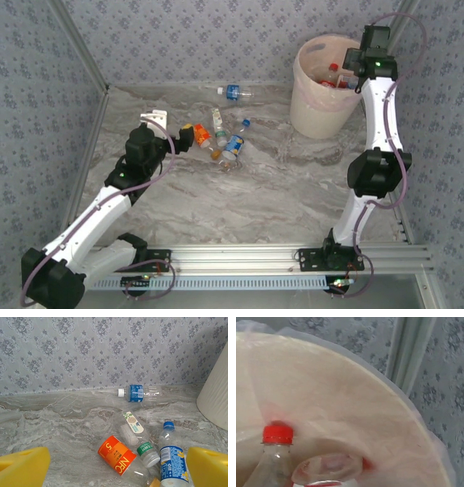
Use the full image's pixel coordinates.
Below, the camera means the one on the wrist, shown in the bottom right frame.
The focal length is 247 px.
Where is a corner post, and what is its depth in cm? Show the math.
Position in the image: (417, 322)
Endpoints: (396, 319), (431, 330)
Size in pixels = sqrt((431 - 396)^2 + (330 - 319)^2) = 37 px
True size: about 5.5 cm
Depth = focal length * true size / size in pixels = 247 * 5.5 / 37 = 36.7 cm
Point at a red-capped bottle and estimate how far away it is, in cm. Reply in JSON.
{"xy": [276, 454], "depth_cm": 25.3}
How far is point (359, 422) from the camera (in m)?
0.205
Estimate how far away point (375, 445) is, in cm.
20.9
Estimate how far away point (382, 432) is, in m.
0.187
